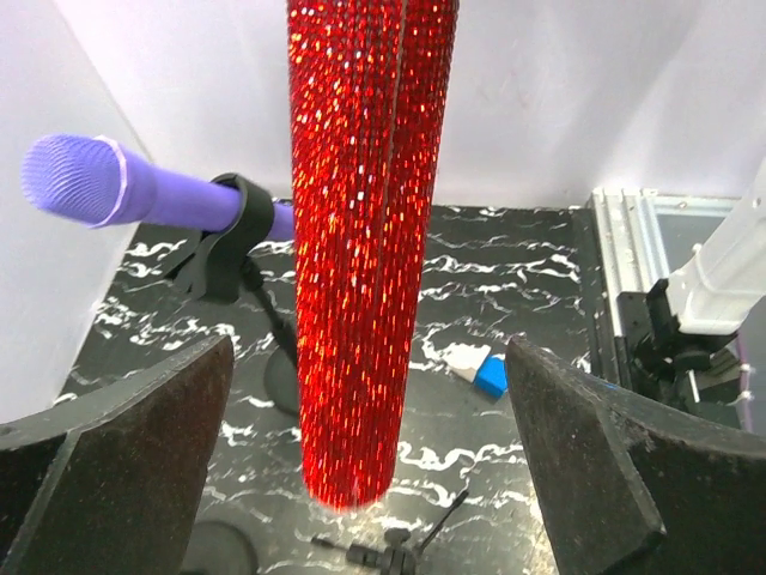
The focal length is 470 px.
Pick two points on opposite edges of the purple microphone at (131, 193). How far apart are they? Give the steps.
True size: about 12.9 cm
Edge pixels: (25, 157), (229, 226)
Size in pixels = sqrt((229 - 25)^2 + (226 - 157)^2) = 215 px
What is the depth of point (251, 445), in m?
0.581
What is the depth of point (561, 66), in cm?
58.3
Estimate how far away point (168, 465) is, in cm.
10.4
